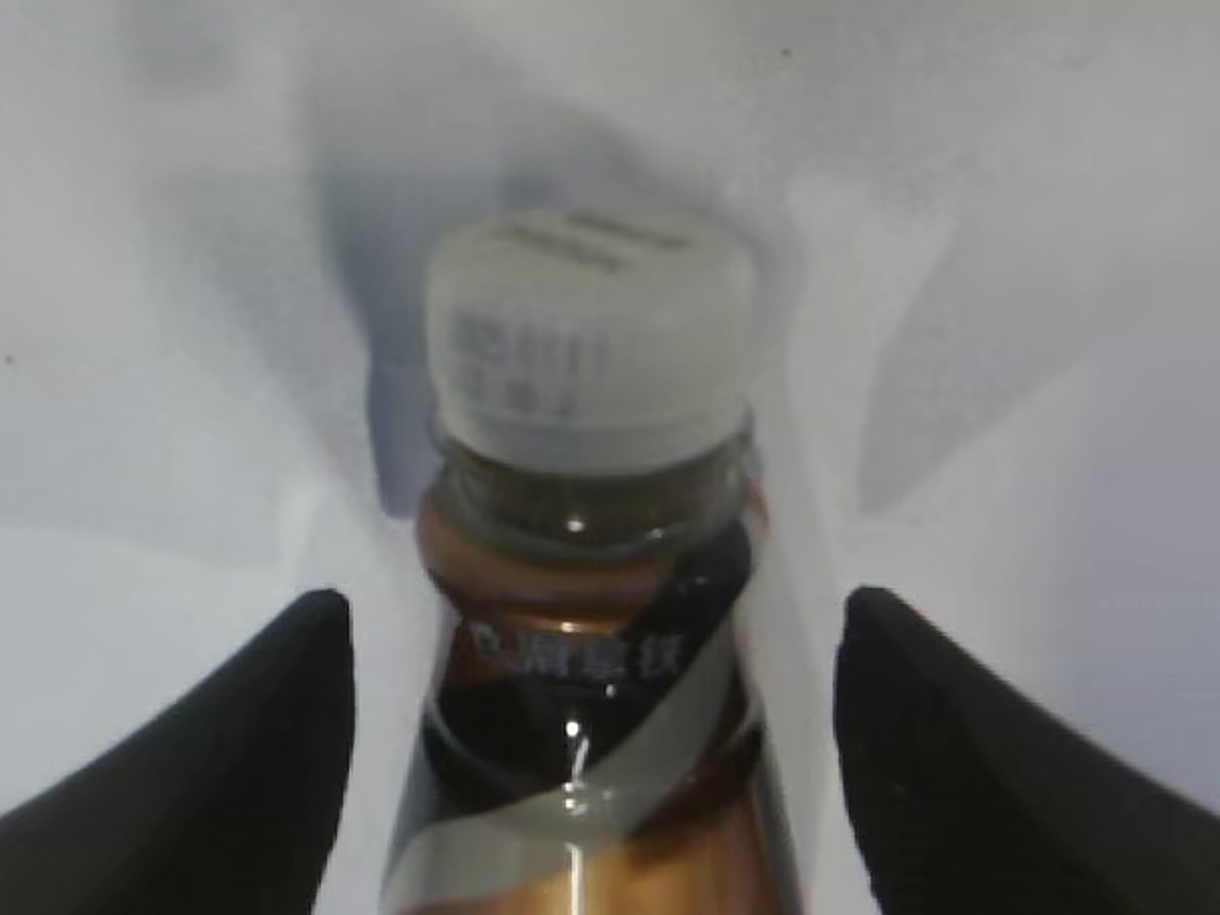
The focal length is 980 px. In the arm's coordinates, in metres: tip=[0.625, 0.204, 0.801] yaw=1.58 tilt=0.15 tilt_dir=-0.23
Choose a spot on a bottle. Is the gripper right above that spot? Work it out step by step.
Bottle: at (590, 735)
Where the gripper would land: (597, 661)
Error right in the picture: about 0.000 m
Error up in the picture: about 0.011 m (measured parallel to the ground, though from here the point appears below the landing spot)
Picture right, in the arm's axes = (cos(yaw), sin(yaw)) = (cos(1.58), sin(1.58)) = (-0.009, 1.000)
Picture up, in the arm's axes = (-sin(yaw), cos(yaw)) = (-1.000, -0.009)
Move = error right * picture right + error up * picture up = 0.000 * (-0.009, 1.000) + 0.011 * (-1.000, -0.009) = (-0.011, 0.000) m
Goal = tip + move = (0.625, 0.204) + (-0.011, 0.000) = (0.614, 0.204) m
Distance to move = sqrt((-0.011)^2 + 0.000^2) = 0.011 m
Lined up (within 0.02 m)? 0.011 < 0.02, so yes
